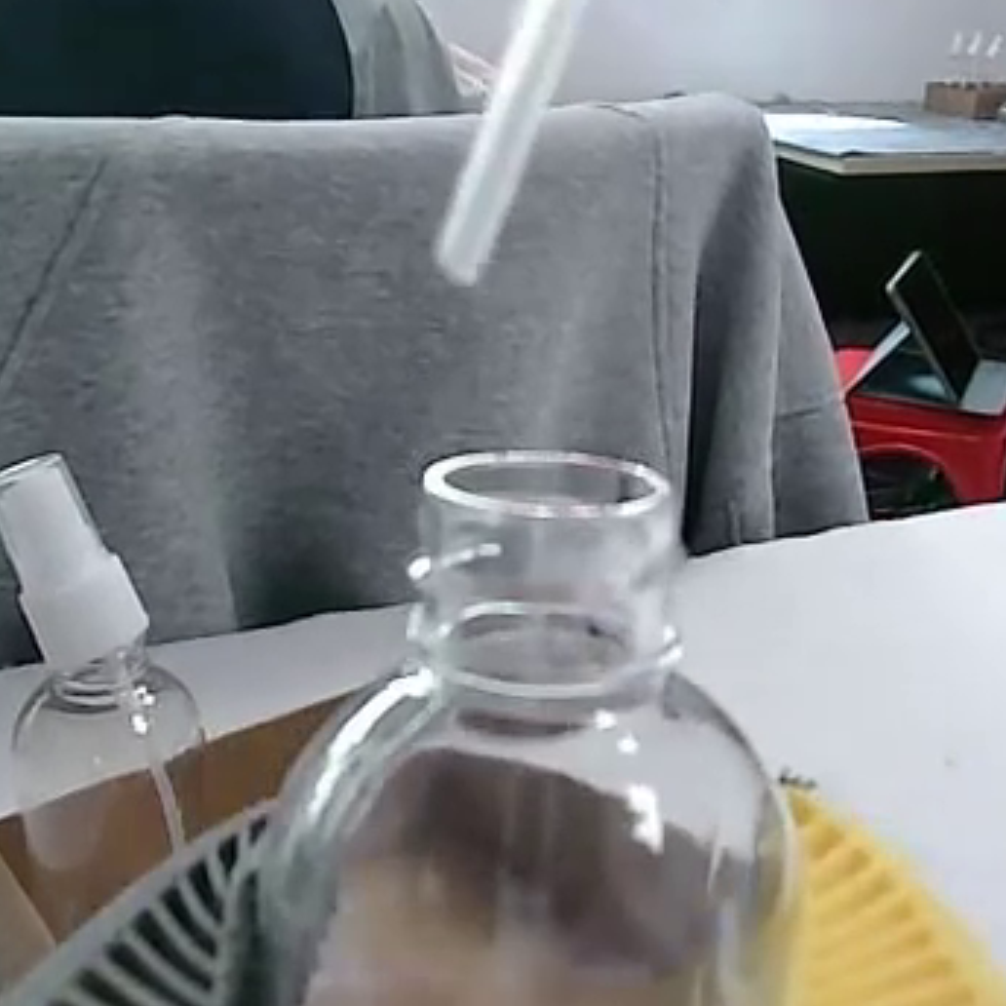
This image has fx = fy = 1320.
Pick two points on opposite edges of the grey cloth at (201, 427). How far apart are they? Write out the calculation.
Actual span: about 20.2 cm
Endpoints: (201, 124), (201, 633)
Apparent span = 633 - 124 = 509 px
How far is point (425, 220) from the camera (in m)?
0.52
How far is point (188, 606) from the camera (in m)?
0.55
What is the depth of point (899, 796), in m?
0.46
